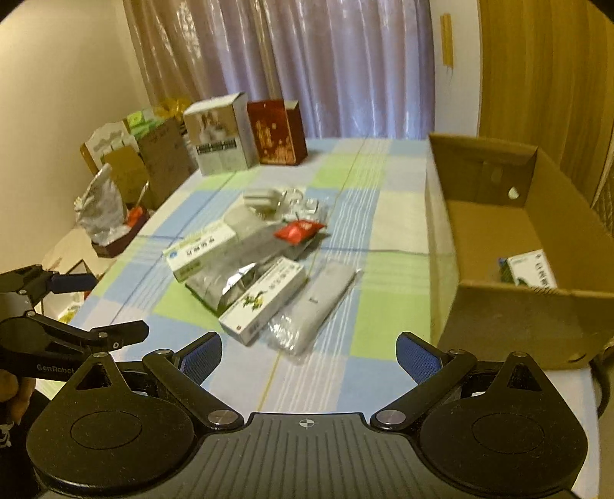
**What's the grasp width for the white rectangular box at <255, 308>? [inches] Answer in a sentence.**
I'd put it at 1.7 inches.

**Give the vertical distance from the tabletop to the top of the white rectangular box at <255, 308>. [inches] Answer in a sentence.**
Its top is 1.0 inches up.

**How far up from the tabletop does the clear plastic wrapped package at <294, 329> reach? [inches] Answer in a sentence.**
I'd say 0.8 inches.

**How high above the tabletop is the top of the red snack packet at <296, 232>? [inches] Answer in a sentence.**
Its top is 1.3 inches up.

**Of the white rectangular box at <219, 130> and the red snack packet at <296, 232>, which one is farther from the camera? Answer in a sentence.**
The white rectangular box is deeper.

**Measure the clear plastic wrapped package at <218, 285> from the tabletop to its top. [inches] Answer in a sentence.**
It's 1.5 inches tall.

